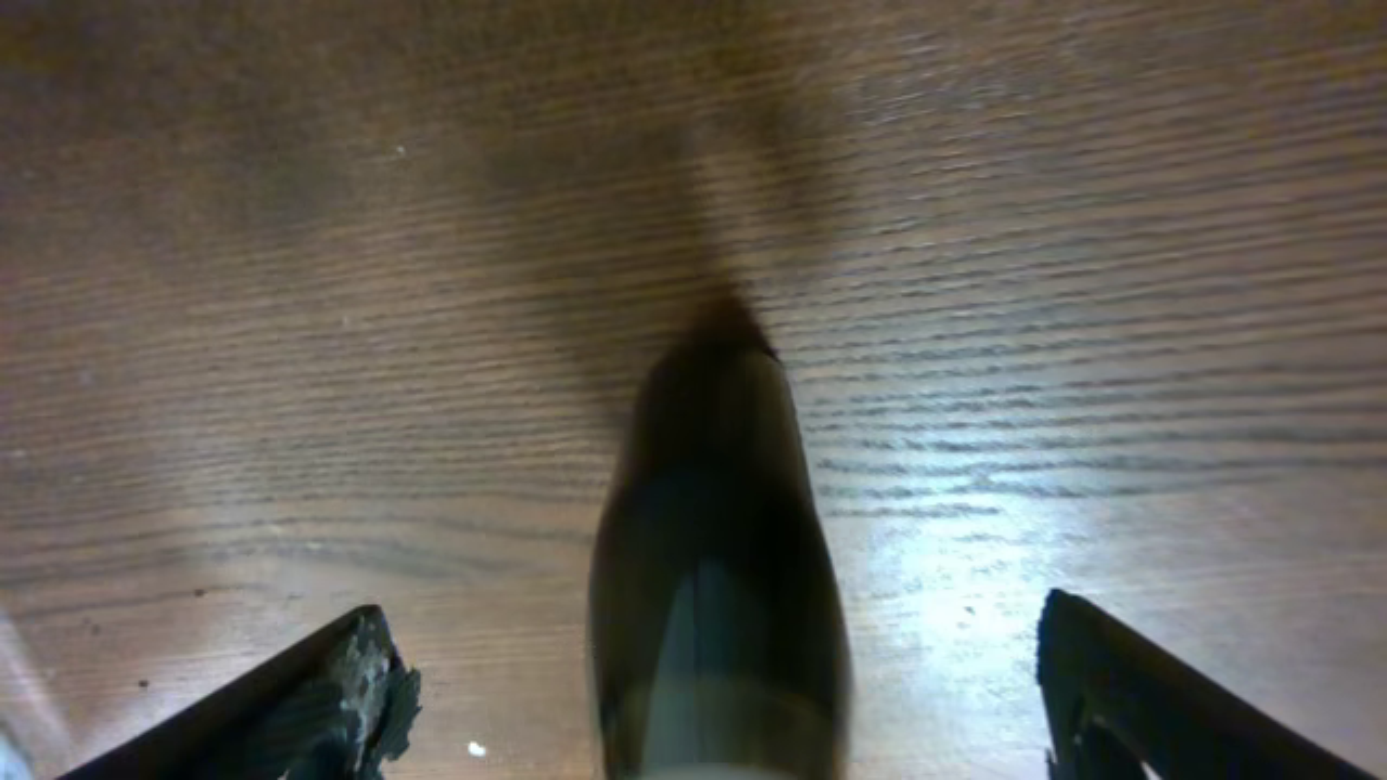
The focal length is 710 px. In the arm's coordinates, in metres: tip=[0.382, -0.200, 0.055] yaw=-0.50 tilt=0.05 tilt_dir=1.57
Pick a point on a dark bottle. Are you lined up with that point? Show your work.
Dark bottle: at (716, 618)
Going straight down, the gripper lands at: (695, 439)
Error right in the image ≈ 0.004 m
Error up in the image ≈ 0.016 m, ignoring height (the point only appears below the landing spot because of the viewpoint)
Image right, in the arm's axes = (cos(yaw), sin(yaw)) = (cos(-0.50), sin(-0.50)) = (0.878, -0.479)
Image up, in the arm's axes = (-sin(yaw), cos(yaw)) = (0.479, 0.878)
Move = error right · image right + error up · image up = 0.004 · (0.878, -0.479) + 0.016 · (0.479, 0.878) = (0.011, 0.012) m
Target = tip + move = (0.382, -0.200) + (0.011, 0.012) = (0.393, -0.188) m
Distance to move = √(0.011² + 0.012²) = 0.016 m
Lined up (within 0.02 m)? 0.016 < 0.02, so yes
